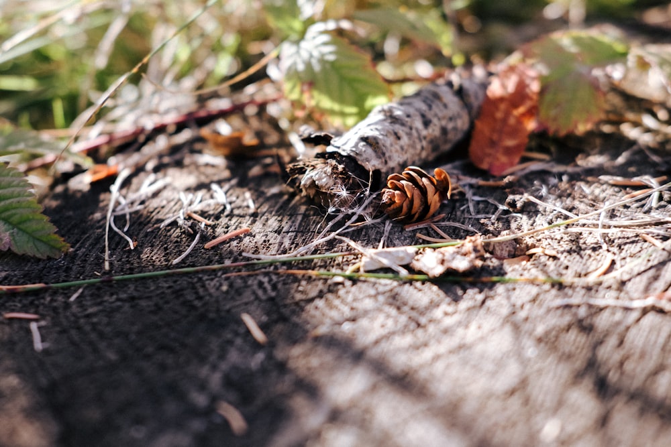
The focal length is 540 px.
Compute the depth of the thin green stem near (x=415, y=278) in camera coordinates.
~5.4 in.

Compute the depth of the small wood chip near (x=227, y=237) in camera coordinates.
~6.1 in.

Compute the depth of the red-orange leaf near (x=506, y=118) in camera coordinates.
~7.4 in.

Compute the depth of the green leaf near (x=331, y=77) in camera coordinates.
~7.4 in.

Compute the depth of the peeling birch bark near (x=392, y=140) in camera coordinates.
~6.5 in.

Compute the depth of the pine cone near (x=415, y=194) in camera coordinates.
~6.0 in.

